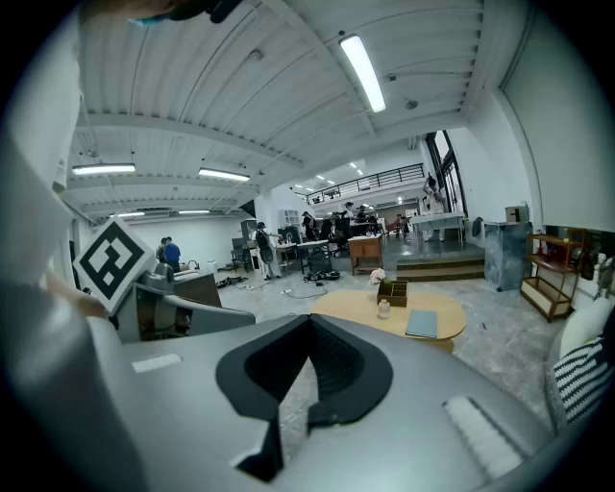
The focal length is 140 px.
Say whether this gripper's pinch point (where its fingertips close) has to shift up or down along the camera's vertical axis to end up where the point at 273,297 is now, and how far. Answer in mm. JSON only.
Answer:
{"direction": "down", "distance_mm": 861}

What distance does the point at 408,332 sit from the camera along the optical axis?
533mm

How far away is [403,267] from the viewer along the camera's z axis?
7.455 ft

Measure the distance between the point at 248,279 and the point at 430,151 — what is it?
315.59 inches

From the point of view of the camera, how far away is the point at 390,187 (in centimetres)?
611.7

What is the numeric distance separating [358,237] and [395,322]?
226.6 centimetres

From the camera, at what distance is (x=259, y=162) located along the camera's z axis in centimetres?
300.8

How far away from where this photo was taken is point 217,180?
3.346 meters

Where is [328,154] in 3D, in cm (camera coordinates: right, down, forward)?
(42.6, -200.8, 294.8)

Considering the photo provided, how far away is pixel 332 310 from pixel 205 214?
6.220 metres

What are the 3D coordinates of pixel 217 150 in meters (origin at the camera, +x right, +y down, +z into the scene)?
(-1.702, -1.734, 2.164)

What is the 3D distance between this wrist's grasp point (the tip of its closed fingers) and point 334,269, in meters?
3.348

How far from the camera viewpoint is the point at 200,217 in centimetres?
493.5

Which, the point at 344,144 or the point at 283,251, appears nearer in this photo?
the point at 344,144

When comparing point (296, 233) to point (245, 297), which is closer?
point (245, 297)

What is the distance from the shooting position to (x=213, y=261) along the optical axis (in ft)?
17.592

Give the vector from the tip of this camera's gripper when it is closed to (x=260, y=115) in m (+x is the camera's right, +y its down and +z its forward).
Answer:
(-0.692, -1.904, 1.536)

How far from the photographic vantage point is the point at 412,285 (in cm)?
181.0

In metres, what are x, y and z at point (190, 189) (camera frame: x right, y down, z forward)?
(-3.465, -1.573, 3.412)

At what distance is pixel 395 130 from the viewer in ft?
6.732

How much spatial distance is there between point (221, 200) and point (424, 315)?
6143 mm

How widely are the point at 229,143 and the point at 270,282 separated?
2879 millimetres

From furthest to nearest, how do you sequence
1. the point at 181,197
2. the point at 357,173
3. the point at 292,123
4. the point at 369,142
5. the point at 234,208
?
the point at 357,173 → the point at 234,208 → the point at 181,197 → the point at 369,142 → the point at 292,123

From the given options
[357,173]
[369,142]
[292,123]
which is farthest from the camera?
[357,173]

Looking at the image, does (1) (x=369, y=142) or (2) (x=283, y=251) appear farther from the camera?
(2) (x=283, y=251)

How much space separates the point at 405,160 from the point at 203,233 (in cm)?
965.1

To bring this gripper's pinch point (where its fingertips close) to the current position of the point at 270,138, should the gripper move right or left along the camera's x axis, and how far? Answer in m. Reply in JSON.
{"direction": "left", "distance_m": 0.686}
